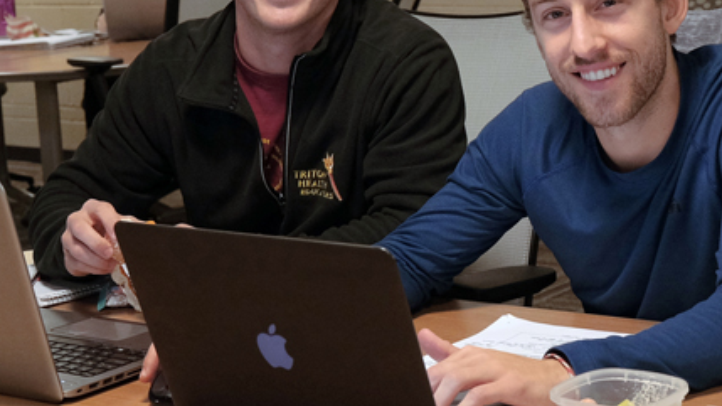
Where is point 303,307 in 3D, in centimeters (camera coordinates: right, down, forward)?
(-5, 9, 103)

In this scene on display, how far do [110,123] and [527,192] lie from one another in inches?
29.8

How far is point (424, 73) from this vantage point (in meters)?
1.87

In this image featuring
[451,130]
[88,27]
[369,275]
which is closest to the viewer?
[369,275]

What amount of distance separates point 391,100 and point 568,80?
1.46 feet

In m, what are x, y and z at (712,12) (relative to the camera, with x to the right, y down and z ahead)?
(0.61, -0.33, 2.13)

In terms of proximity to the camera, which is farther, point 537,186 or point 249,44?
point 249,44

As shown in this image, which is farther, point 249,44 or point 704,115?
point 249,44

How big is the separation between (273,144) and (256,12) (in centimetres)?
21

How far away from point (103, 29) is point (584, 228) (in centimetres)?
323

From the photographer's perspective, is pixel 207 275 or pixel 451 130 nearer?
pixel 207 275

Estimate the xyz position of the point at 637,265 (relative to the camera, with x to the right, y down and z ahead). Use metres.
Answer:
(0.34, 0.08, 1.52)

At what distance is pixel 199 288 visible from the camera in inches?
43.0

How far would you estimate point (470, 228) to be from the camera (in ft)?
5.31

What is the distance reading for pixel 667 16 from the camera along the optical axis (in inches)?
59.6

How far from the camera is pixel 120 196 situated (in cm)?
202

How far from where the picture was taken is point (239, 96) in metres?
1.89

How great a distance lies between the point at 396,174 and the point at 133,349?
1.66 ft

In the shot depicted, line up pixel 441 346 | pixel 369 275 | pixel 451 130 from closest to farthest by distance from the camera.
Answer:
pixel 369 275 → pixel 441 346 → pixel 451 130

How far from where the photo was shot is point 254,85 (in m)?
1.96

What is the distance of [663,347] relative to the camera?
3.94 feet

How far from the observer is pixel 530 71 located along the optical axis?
7.18 ft

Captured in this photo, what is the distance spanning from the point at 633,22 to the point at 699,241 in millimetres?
275
